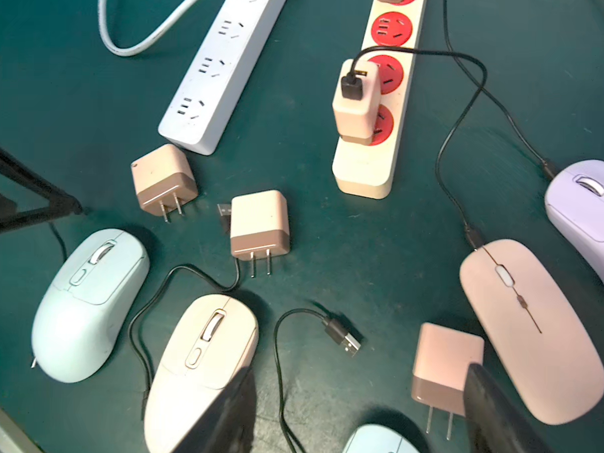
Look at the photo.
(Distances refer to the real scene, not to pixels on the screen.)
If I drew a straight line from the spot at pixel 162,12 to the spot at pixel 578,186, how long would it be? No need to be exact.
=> Approx. 46 cm
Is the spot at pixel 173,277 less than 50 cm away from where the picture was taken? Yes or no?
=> Yes
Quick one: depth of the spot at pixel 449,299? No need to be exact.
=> Approx. 25 cm
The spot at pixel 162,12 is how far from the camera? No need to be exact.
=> Approx. 40 cm
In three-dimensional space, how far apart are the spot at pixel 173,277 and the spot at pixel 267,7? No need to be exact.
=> Approx. 26 cm
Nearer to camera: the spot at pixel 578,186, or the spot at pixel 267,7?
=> The spot at pixel 578,186
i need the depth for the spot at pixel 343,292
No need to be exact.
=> Approx. 27 cm
